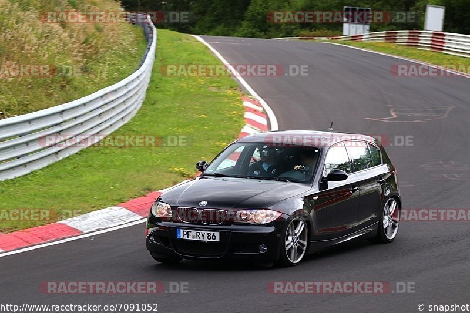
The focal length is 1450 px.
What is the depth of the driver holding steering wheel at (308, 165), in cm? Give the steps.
Edges: (318, 149), (304, 179)
Physical size ≈ 38.9 cm
Size in the image = sqrt((318 - 304)^2 + (179 - 149)^2) = 33 px
Distance = focal length * physical size / size in the image = 1450 * 38.9 / 33 = 1709.2 cm
